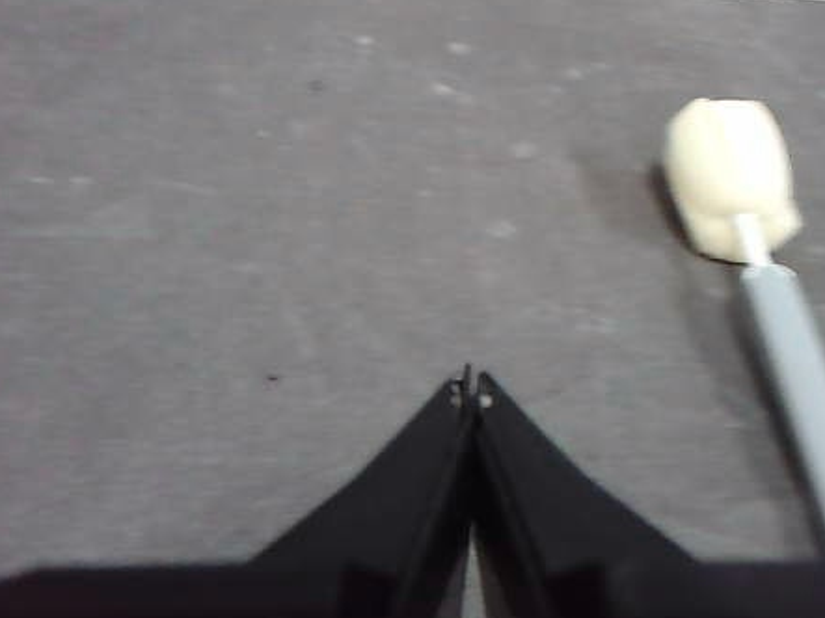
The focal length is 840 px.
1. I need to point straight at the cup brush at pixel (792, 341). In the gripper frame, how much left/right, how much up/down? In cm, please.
12.2 centimeters right, 8.1 centimeters down
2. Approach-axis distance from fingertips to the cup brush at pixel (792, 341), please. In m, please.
about 0.173 meters
